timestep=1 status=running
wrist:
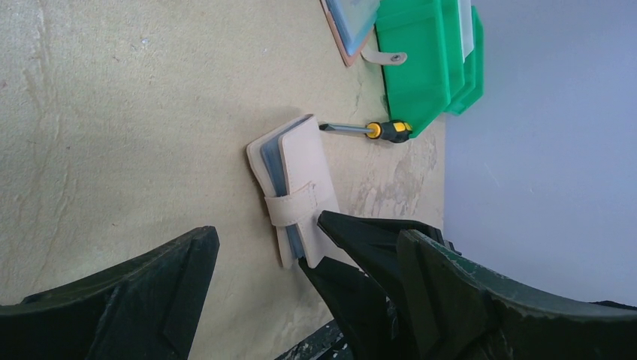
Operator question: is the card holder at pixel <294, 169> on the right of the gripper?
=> no
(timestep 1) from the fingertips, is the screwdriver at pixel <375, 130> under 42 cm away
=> yes
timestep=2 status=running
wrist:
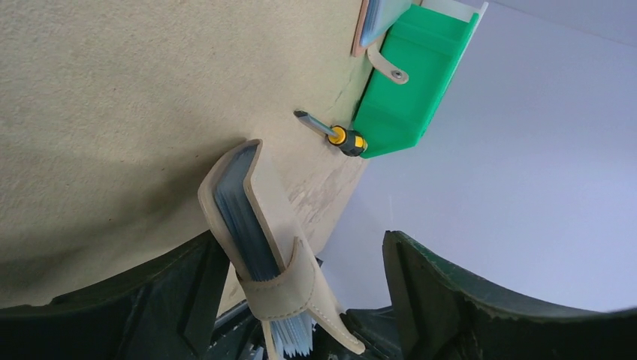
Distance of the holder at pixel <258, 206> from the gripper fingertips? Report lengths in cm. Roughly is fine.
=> about 3 cm
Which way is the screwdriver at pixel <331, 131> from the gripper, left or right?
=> right
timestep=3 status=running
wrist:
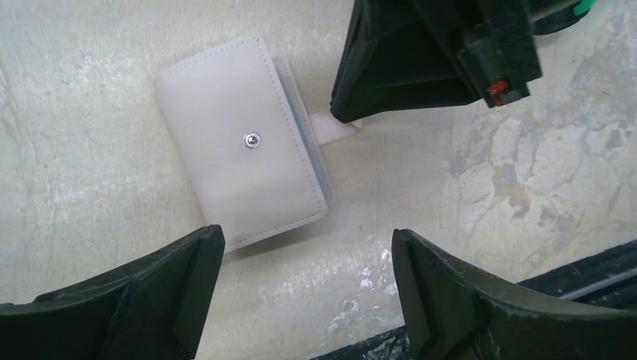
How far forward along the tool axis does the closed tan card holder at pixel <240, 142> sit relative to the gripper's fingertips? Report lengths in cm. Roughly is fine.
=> about 5 cm
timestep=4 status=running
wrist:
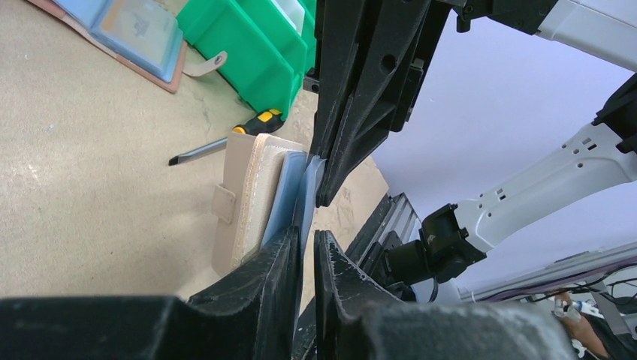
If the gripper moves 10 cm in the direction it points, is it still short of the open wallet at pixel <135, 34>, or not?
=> yes
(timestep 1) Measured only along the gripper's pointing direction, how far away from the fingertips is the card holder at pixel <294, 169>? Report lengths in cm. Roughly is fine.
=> about 8 cm
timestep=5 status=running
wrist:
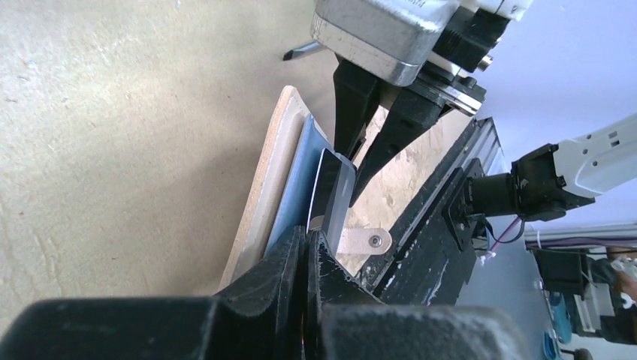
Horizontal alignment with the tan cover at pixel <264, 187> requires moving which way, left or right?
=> left
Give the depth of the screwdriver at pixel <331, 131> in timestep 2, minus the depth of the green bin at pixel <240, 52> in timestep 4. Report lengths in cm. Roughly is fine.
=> -8 cm
